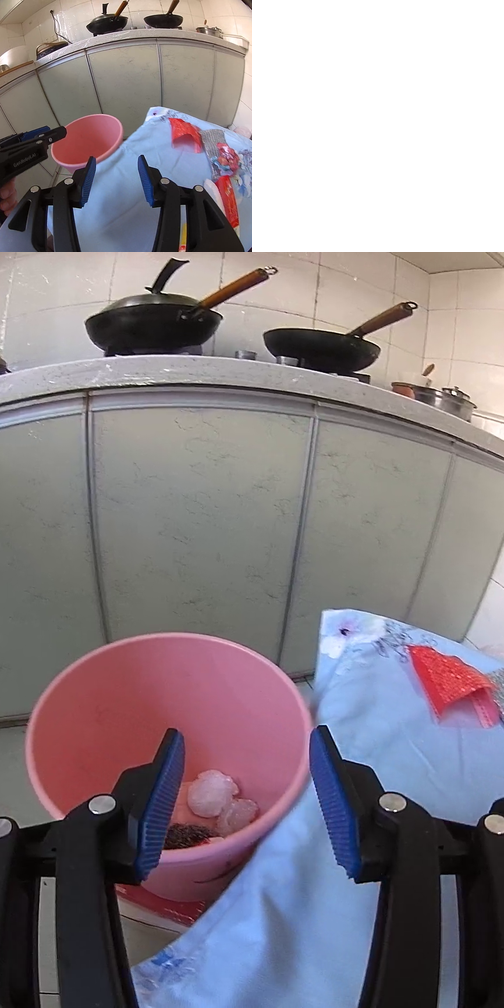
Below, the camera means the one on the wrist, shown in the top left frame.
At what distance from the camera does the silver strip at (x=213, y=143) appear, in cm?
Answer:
The silver strip at (x=213, y=143) sits about 23.0 centimeters away.
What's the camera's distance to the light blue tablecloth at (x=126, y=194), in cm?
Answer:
19.4 centimeters.
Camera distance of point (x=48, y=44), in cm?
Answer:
That's 57.9 centimeters.
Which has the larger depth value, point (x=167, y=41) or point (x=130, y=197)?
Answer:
I'd go with point (x=167, y=41).
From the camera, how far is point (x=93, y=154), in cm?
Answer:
Roughly 48.4 centimeters from the viewpoint.
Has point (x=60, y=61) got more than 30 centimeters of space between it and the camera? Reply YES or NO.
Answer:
YES
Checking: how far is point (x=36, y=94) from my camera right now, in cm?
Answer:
Roughly 59.9 centimeters.
